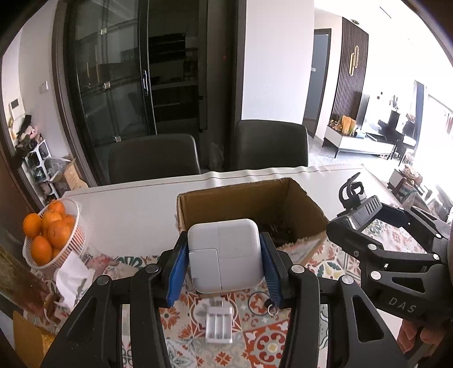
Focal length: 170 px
The real-world width of the white power adapter at <225, 261> is close to 1.6 in.
The distance from the camera to the cardboard box at <279, 201> comes out to 14.9 in.
The scene depth at the white power adapter at <225, 261> is 3.7 in.
distance from the white power adapter at <225, 261> to the cardboard box at <279, 201> is roughly 12.2 in
